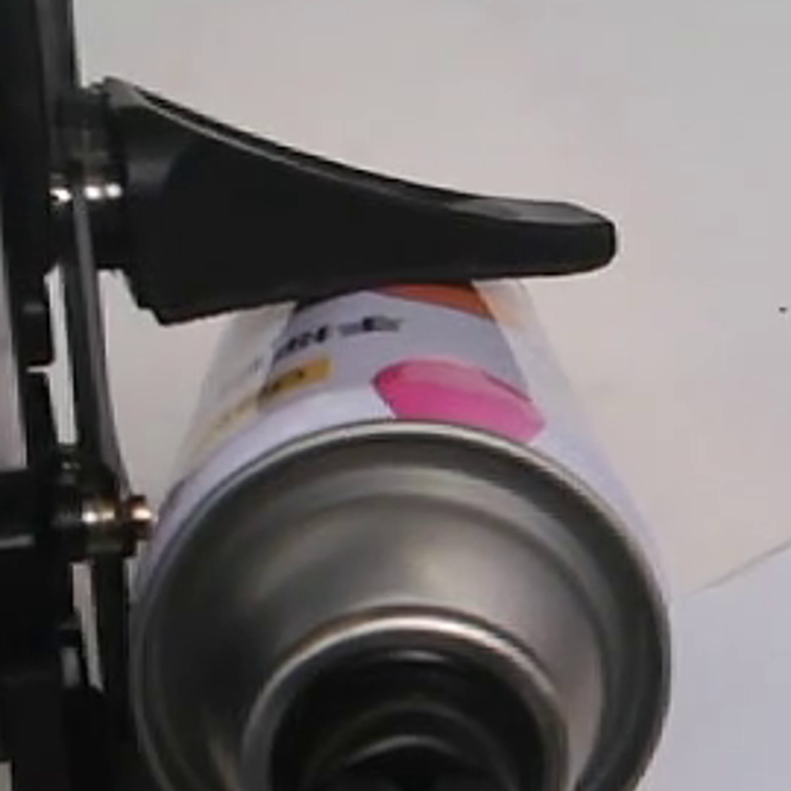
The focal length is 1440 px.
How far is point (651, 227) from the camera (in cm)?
40.3
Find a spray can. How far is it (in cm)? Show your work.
Position in the image: (396, 555)
Opposite edges: (136, 588), (648, 563)
Span in the image = sqrt((648 - 136)^2 + (588 - 563)^2) = 513 px
Actual span: about 5.5 cm
Depth = focal length * actual span / span in the image = 1440 * 5.5 / 513 = 15.4 cm
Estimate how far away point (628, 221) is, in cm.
40.7
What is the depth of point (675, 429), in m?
0.36
